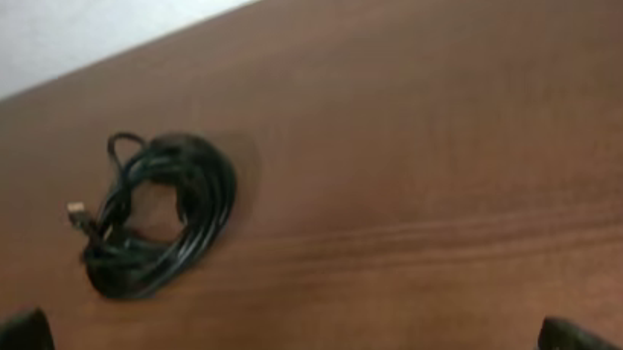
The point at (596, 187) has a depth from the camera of 26 cm.
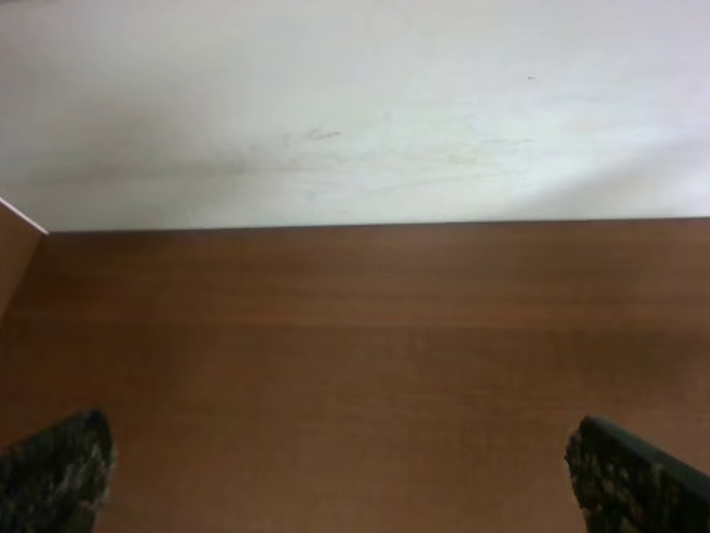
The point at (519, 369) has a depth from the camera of 54 cm.
